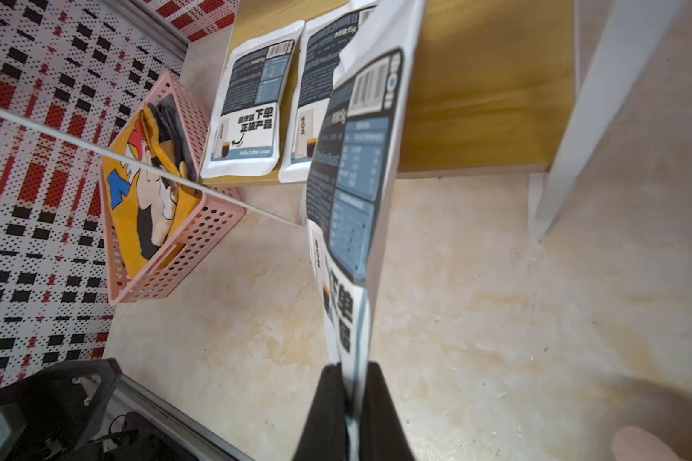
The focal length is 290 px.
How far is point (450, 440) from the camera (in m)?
0.270
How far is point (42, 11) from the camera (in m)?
0.548
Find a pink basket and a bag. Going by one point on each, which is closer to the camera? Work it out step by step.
Pink basket: at (213, 218), depth ≈ 44.4 cm
Bag: at (241, 145), depth ≈ 23.9 cm
Compare the depths: 23.9 < 44.4
Closer: bag
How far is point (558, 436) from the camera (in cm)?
23.4
